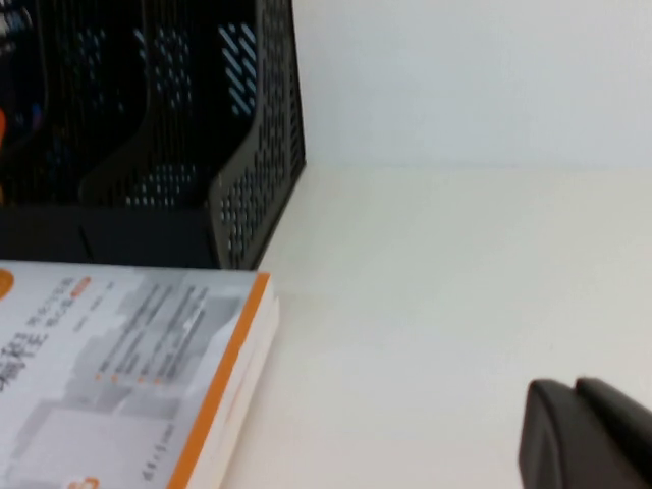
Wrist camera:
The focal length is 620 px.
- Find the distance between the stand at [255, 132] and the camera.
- Approx. 17.5 inches
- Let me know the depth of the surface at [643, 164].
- Approx. 22.8 inches
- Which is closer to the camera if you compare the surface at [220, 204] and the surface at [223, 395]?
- The surface at [223, 395]
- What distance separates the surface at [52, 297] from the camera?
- Approx. 14.6 inches
